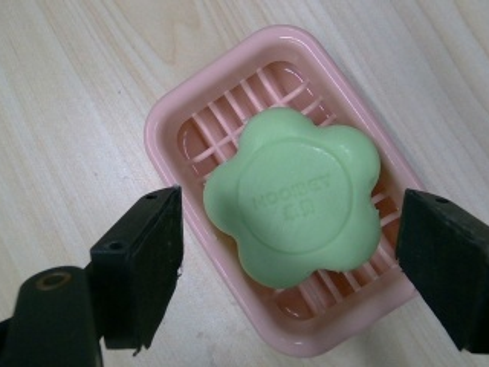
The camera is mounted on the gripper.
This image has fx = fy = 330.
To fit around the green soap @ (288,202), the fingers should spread 57 millimetres.
